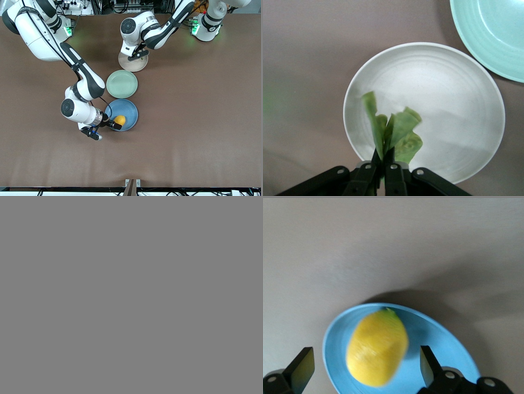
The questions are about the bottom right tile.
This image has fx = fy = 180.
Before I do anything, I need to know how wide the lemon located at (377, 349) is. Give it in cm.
5.8
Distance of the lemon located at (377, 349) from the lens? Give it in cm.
17.2
